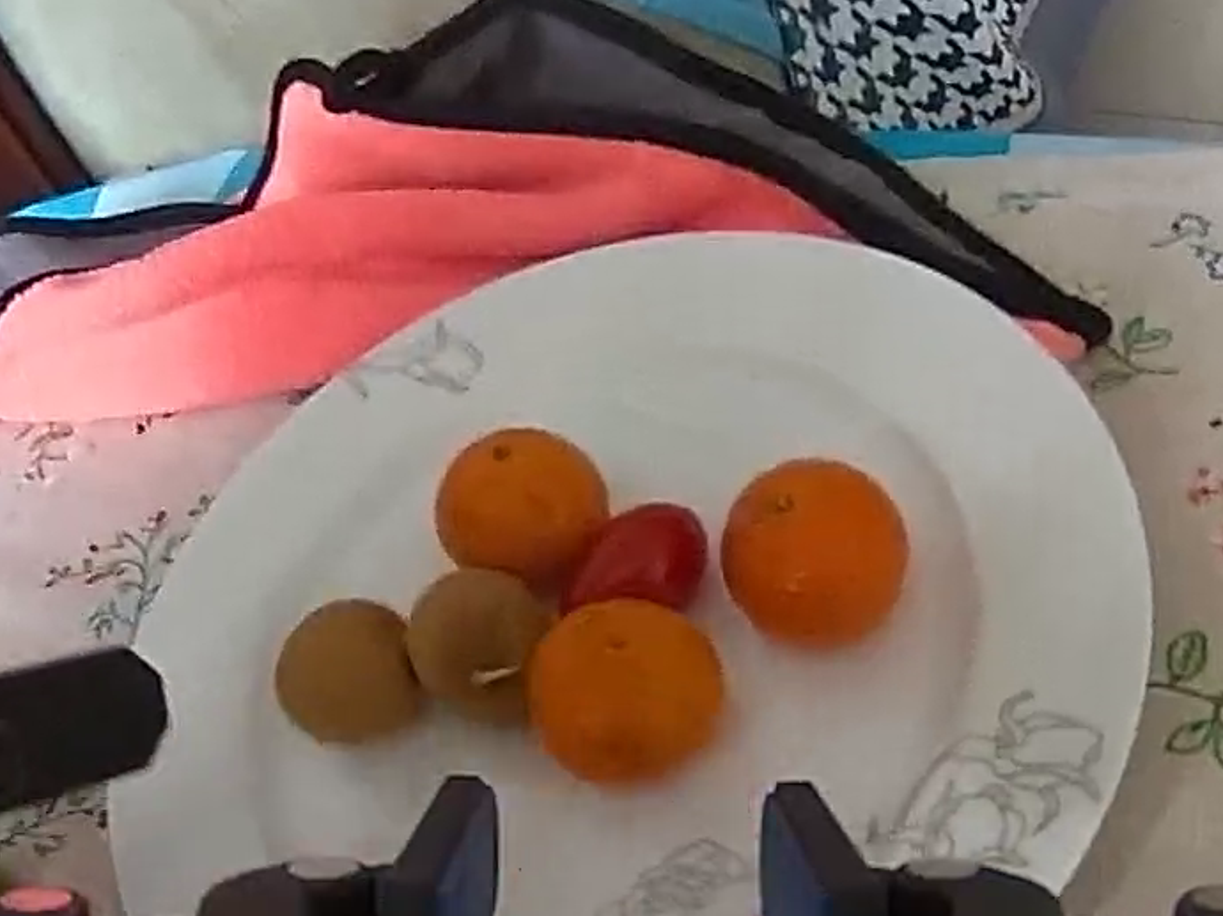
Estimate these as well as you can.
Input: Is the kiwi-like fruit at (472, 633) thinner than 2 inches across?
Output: yes
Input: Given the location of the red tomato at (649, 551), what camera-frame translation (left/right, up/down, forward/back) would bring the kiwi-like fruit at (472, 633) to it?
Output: right: 1.2 inches; up: 0.6 inches; forward: 0.3 inches
